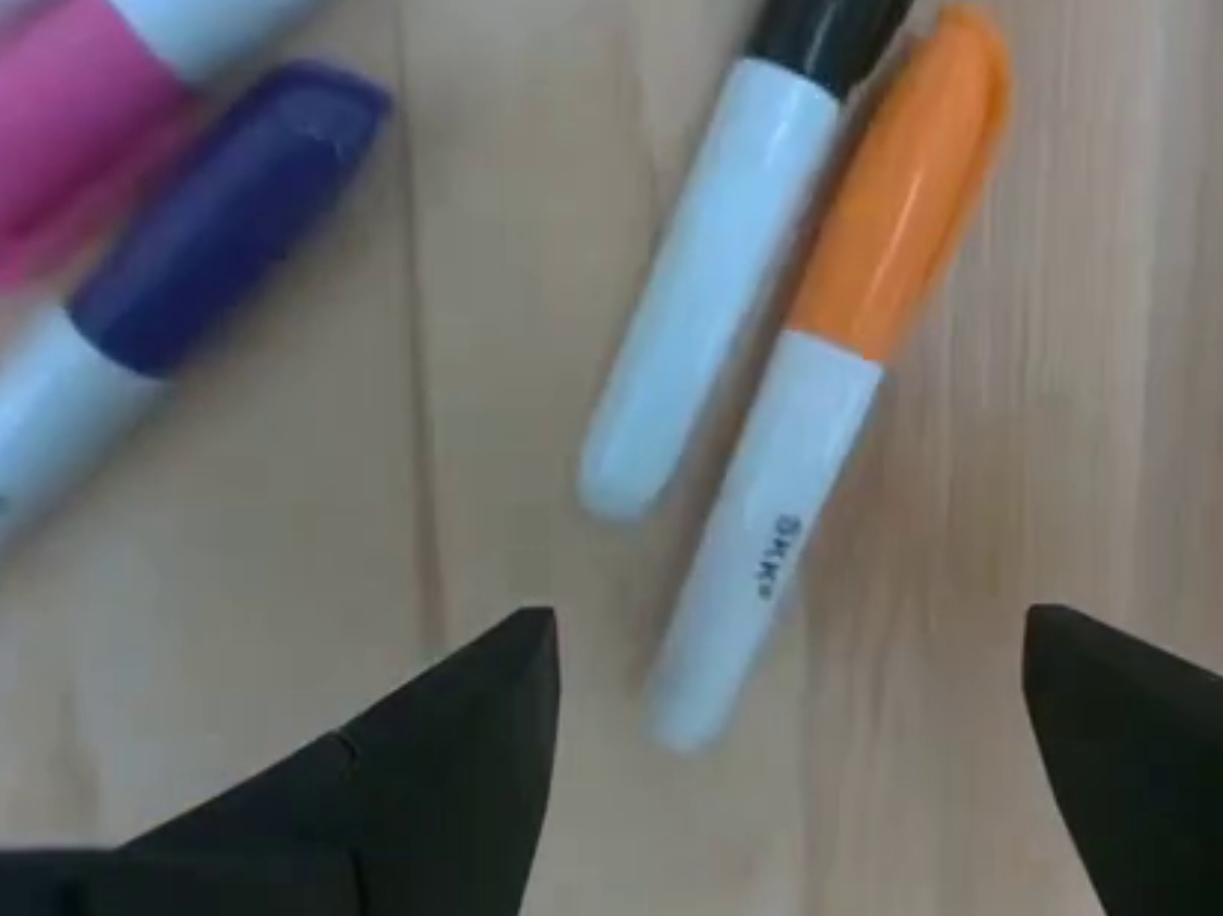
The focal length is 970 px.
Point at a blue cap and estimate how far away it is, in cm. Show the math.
Position in the image: (257, 185)
Edge pixels: (102, 353), (356, 74)
Size in pixels = √((356 − 102)² + (353 − 74)²) = 377 px
Physical size ≈ 3.9 cm
Distance from the camera = focal length × physical size / size in pixels = 970 × 3.9 / 377 = 10.0 cm
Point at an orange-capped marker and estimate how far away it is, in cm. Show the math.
Position in the image: (923, 156)
Edge pixels: (660, 741), (988, 21)
Size in pixels = √((988 − 660)² + (741 − 21)²) = 791 px
Physical size ≈ 8.9 cm
Distance from the camera = focal length × physical size / size in pixels = 970 × 8.9 / 791 = 10.9 cm
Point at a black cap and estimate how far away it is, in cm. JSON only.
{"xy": [810, 19], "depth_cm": 9.8}
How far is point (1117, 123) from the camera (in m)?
0.12
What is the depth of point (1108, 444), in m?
0.12
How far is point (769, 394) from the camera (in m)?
0.11
